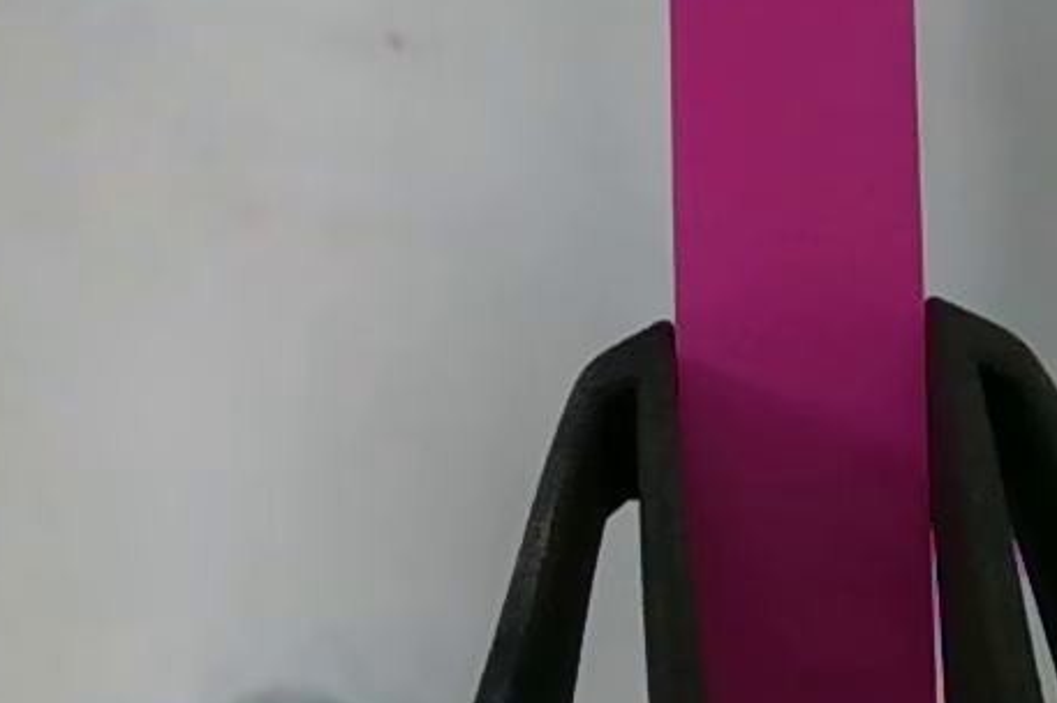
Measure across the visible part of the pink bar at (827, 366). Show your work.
True size ≈ 2.1 cm
Edges: (676, 373), (925, 363)
Size in pixels = √((925 - 676)² + (373 - 363)²) = 249 px
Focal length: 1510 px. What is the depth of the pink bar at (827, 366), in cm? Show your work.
Distance = focal length · true size / size in pixels = 1510 · 2.1 / 249 = 12.7 cm
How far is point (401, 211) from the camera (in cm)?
17.0
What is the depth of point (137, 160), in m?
0.17
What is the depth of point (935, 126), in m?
0.17
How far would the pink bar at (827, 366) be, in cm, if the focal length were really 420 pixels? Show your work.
Distance = focal length · true size / size in pixels = 420 · 2.1 / 249 = 3.5 cm
